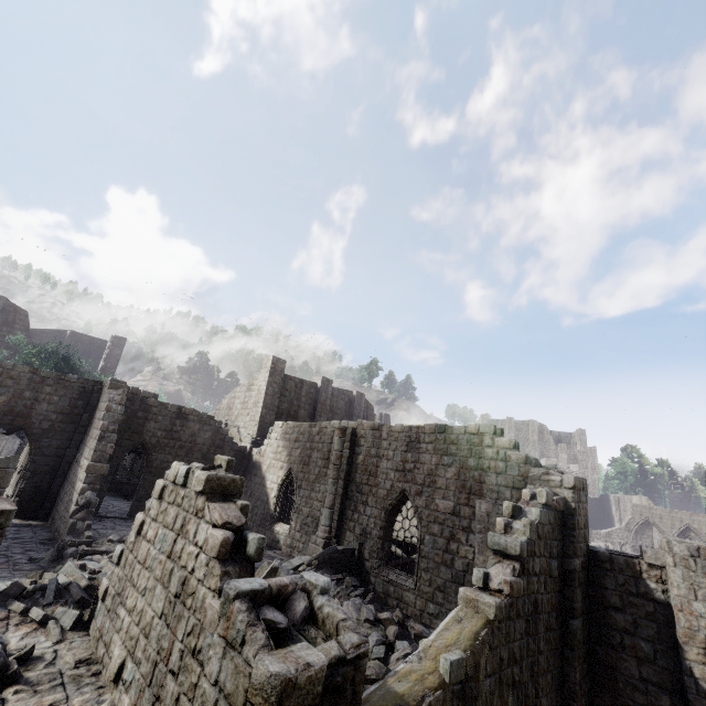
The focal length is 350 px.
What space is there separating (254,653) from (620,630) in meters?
11.1

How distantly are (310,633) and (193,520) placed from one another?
3092 millimetres

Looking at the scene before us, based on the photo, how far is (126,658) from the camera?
6406mm

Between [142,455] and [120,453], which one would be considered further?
[142,455]

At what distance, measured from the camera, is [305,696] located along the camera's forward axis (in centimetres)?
356

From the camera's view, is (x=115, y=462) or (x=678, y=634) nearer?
(x=678, y=634)

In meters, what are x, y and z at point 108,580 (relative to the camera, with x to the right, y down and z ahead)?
(-5.74, 5.35, 8.30)

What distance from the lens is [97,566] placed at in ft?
33.5

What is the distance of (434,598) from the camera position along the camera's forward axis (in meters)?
12.3

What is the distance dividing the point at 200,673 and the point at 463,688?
4.55m

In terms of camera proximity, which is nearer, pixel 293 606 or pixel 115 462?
pixel 293 606

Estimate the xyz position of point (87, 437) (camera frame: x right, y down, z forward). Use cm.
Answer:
(-1265, 402, 1683)

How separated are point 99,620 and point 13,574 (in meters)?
5.22

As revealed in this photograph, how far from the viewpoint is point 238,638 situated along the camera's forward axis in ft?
13.1

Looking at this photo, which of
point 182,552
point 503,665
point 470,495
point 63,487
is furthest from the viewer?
point 63,487

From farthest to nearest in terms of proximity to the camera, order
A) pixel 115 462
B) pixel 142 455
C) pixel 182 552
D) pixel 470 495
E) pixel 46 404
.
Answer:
pixel 142 455, pixel 115 462, pixel 46 404, pixel 470 495, pixel 182 552

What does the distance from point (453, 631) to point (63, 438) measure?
20011mm

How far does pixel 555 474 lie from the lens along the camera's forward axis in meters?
10.8

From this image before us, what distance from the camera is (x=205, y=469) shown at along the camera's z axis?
6.94m

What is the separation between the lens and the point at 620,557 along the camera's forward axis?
10.1 m

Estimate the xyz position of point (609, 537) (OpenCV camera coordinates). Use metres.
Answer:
(33.40, 24.06, 45.97)

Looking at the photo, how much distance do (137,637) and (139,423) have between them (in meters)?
16.3

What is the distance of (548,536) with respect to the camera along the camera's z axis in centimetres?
949
